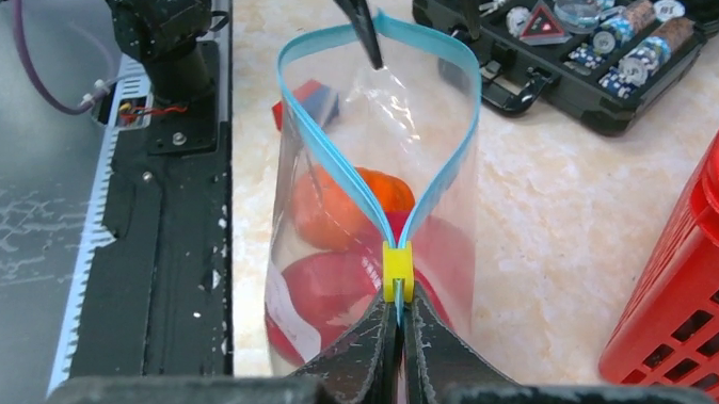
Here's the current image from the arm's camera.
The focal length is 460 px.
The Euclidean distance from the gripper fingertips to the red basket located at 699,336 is nineteen centimetres.
